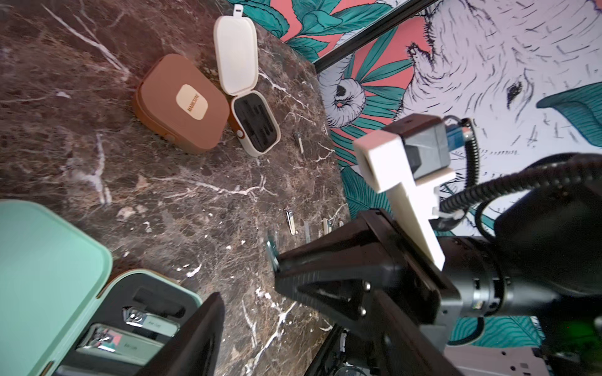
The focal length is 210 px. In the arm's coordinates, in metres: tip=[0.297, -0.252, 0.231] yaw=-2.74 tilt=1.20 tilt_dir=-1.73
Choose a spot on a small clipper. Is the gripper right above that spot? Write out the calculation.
Small clipper: pixel (136, 317)
Going straight down, the gripper lands at: (127, 295)
Offset right in the image ≈ 0.013 m
Offset up in the image ≈ -0.018 m
Image right, in the arm's axes = (cos(yaw), sin(yaw)) = (cos(-2.74), sin(-2.74)) = (-0.920, -0.391)
Image up, in the arm's axes = (-sin(yaw), cos(yaw)) = (0.391, -0.920)
Move = offset right · image right + offset up · image up = 0.013 · (-0.920, -0.391) + (-0.018) · (0.391, -0.920) = (-0.019, 0.011) m
Target = tip + move = (0.297, -0.252) + (-0.019, 0.011) = (0.278, -0.241) m
Length of the move = √((-0.019)² + 0.011²) = 0.022 m
Lined up (within 0.02 m)? 0.022 ≥ 0.02, so no
